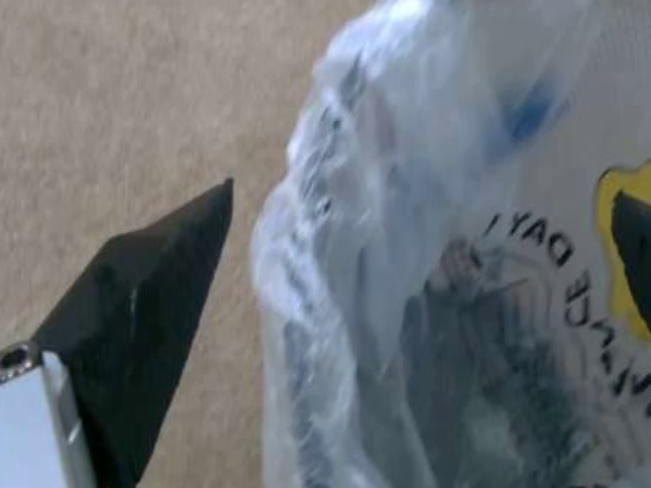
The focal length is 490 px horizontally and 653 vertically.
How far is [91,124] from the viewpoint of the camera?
0.43 m

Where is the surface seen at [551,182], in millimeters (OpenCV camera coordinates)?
(126, -26, 255)

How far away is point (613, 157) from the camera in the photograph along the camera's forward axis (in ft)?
0.73

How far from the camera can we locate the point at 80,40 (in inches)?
17.85

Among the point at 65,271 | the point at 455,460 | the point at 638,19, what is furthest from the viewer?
the point at 65,271

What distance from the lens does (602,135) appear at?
222mm

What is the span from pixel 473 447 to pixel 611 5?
0.24 m

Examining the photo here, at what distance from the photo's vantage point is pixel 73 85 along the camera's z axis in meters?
0.44

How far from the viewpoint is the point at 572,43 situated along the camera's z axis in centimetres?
20.5

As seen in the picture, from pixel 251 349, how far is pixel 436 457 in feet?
0.48

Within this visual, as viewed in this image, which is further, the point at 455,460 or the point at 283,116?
the point at 283,116

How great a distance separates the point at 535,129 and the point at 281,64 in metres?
0.26

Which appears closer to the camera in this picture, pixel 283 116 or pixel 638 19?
pixel 638 19

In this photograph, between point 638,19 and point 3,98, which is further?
point 3,98

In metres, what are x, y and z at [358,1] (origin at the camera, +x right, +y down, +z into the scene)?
(0.034, -0.178, 0.465)

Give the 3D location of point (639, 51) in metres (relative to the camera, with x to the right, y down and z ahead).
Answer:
(0.137, -0.063, 0.193)

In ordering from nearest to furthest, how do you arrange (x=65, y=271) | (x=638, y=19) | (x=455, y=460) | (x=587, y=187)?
(x=638, y=19)
(x=587, y=187)
(x=455, y=460)
(x=65, y=271)

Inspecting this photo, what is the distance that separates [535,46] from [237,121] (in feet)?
0.92

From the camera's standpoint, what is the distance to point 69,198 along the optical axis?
0.41m

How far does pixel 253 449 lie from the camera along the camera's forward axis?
35.9 cm

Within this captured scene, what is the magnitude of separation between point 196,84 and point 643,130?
35.5 centimetres

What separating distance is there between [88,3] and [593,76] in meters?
0.44

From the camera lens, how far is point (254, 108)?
1.420 feet
